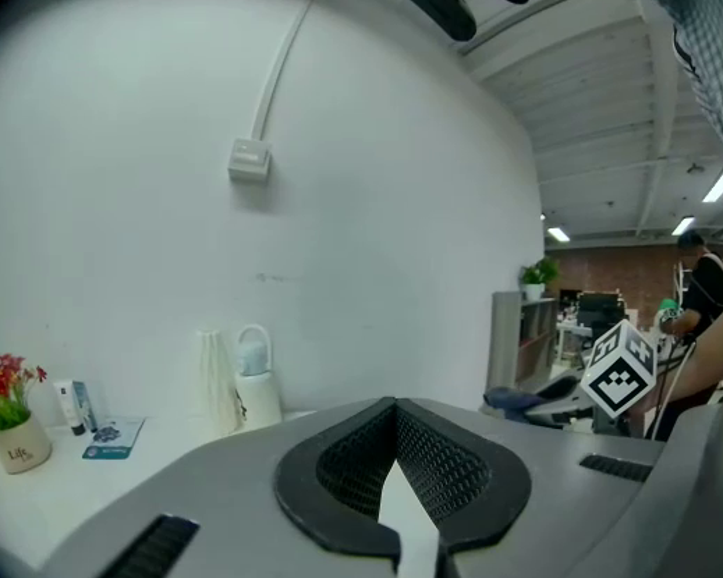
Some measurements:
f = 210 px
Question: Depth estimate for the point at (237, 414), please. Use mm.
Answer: approx. 368 mm

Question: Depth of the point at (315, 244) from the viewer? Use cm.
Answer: approx. 52.2 cm

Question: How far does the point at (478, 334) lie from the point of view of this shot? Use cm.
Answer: approx. 86.1 cm

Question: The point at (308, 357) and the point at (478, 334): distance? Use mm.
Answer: approx. 754 mm

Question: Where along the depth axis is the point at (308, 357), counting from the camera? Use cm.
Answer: approx. 51.7 cm

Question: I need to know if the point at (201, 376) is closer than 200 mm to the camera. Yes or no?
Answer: no

